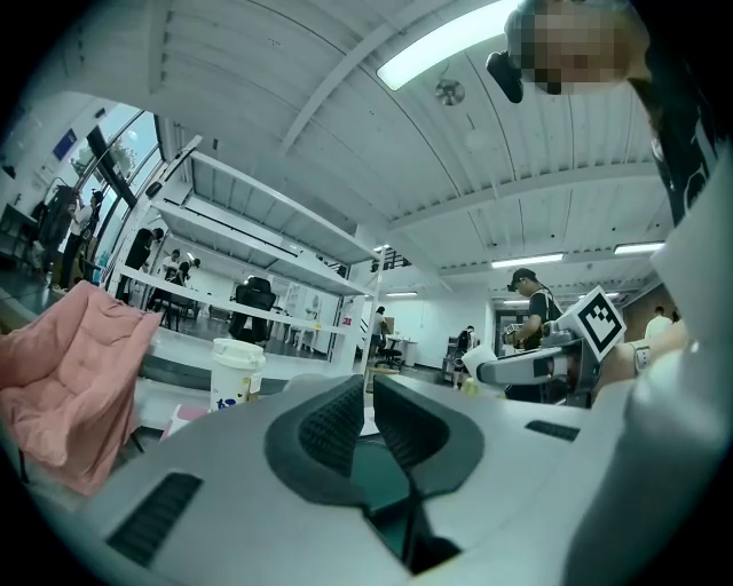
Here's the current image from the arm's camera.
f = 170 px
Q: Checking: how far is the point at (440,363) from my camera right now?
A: 4.47 m.
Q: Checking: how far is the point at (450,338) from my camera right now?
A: 4.39 m.
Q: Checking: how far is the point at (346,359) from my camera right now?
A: 2.00 m.
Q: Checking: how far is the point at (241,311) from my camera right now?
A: 0.94 m.
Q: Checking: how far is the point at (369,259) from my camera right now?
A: 1.96 m.
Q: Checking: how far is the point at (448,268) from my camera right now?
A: 3.99 m.
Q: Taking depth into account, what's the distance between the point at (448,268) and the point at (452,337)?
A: 1.91 m.
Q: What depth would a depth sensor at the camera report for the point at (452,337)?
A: 4.40 m.
